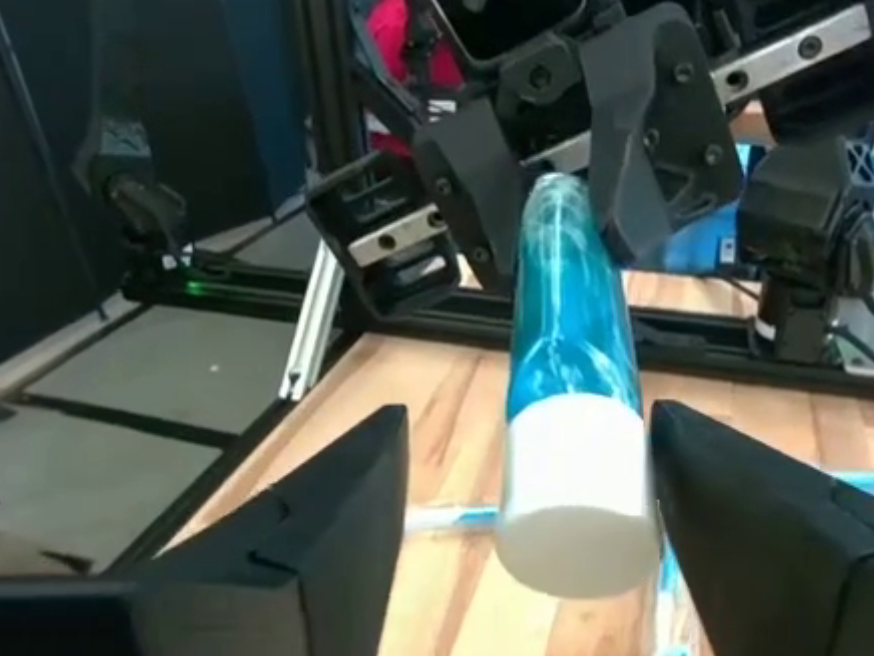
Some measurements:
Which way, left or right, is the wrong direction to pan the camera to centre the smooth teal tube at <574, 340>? Left
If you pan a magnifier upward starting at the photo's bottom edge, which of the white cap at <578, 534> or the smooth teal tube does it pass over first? The white cap
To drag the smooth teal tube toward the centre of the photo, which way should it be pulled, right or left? Left
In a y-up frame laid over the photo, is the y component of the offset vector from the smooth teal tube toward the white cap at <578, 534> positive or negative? Negative
